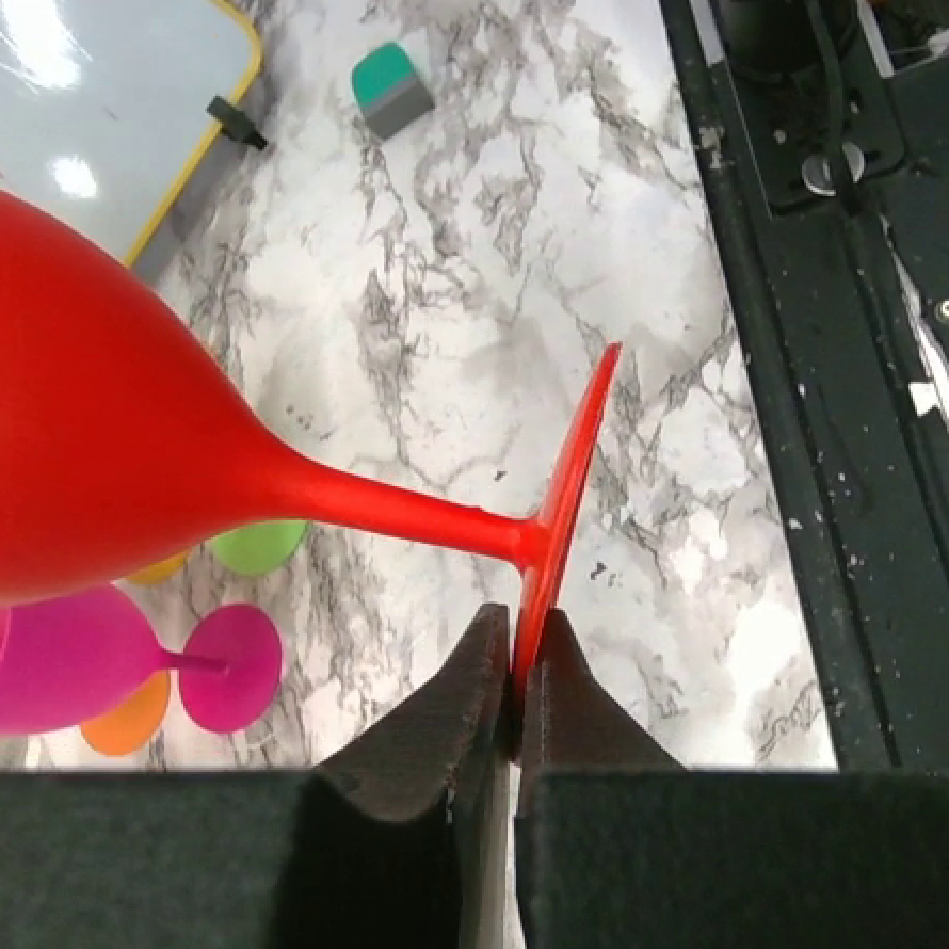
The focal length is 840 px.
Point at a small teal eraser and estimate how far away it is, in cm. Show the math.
Location: (391, 90)
Edges: (367, 56), (408, 124)
Size in pixels = √((408 - 367)² + (124 - 56)²) = 79 px
Real size ≈ 5.3 cm
Depth = focal length · real size / size in pixels = 840 · 5.3 / 79 = 56.4 cm
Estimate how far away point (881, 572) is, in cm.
37.4
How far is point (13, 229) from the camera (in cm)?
12.7
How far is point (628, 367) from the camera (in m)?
0.444
